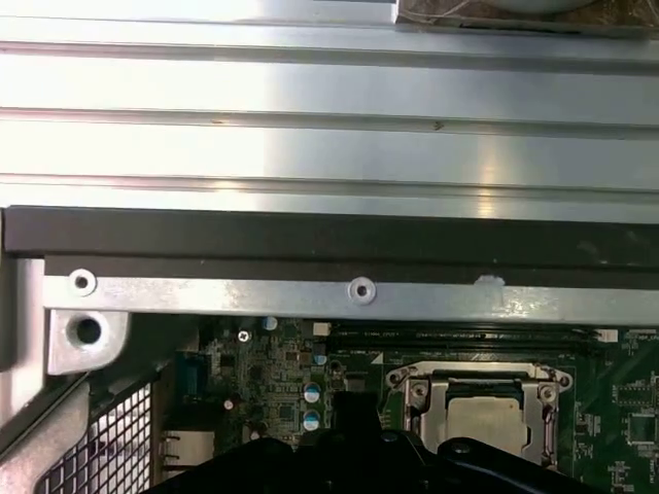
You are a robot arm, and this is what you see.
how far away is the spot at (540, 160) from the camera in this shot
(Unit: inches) roughly 9.9 in
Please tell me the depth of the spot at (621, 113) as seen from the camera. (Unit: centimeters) roughly 25.2 cm
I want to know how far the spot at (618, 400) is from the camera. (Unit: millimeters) roughly 223 mm
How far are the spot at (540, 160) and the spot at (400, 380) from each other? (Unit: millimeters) roughly 160 mm
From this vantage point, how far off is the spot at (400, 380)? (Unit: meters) roughly 0.221 m
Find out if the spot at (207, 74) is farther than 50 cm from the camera no
